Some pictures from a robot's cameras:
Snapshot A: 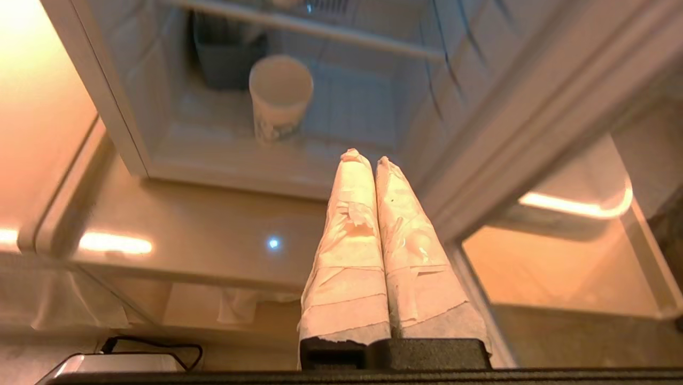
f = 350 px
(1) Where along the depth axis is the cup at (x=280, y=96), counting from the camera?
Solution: Roughly 0.384 metres from the viewpoint.
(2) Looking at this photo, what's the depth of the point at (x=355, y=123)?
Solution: I'd say 0.498 metres.
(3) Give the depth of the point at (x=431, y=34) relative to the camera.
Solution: Close to 0.405 metres.
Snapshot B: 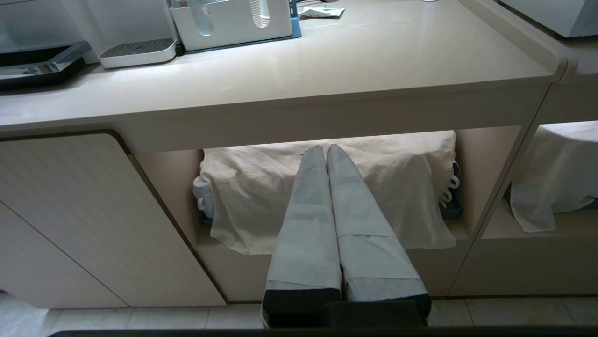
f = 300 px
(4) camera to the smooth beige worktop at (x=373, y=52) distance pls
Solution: The depth is 0.659 metres.
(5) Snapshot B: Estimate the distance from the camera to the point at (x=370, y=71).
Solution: About 0.595 metres from the camera.
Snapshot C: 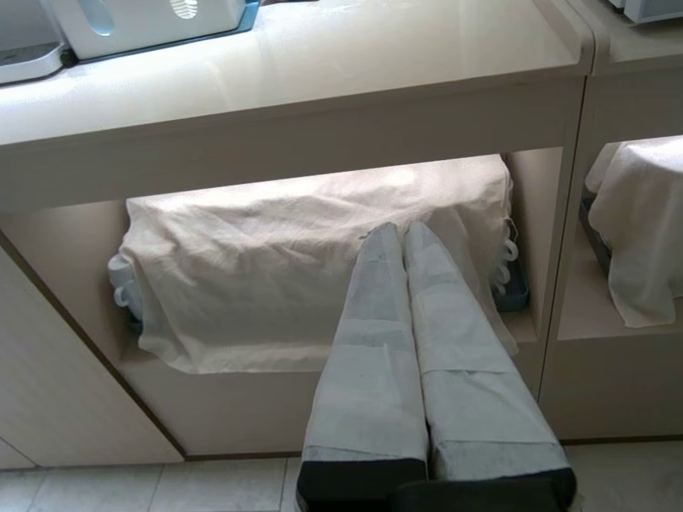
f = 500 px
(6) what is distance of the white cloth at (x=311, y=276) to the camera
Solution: The camera is 0.927 metres from the white cloth at (x=311, y=276).
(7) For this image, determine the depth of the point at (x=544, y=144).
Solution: Roughly 0.626 metres from the viewpoint.
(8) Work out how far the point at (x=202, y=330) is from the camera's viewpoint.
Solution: Maybe 1.006 metres.
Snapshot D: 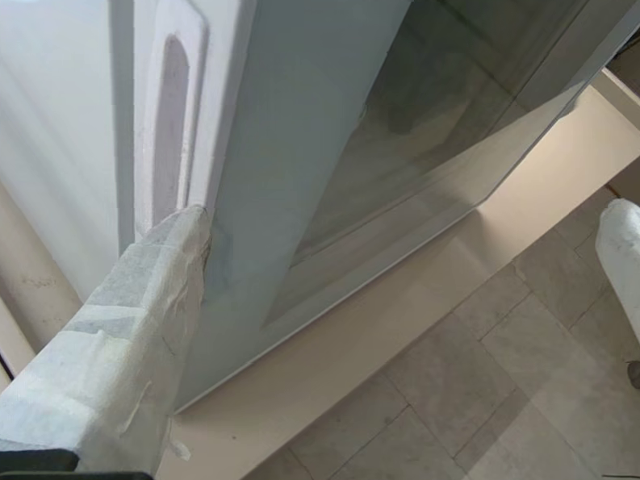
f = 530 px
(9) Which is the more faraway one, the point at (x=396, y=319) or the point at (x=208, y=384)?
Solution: The point at (x=396, y=319) is the more distant one.
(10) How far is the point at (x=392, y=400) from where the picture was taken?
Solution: 1.419 metres, roughly.
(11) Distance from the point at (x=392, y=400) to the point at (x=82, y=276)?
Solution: Looks like 1.195 metres.
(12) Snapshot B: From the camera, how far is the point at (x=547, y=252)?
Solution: 0.902 metres or so.
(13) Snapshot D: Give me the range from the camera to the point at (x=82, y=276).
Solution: It's about 0.355 metres away.
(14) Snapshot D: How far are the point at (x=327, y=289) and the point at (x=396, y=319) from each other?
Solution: Straight line: 0.116 metres.
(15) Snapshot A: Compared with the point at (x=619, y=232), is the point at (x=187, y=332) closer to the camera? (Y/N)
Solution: N
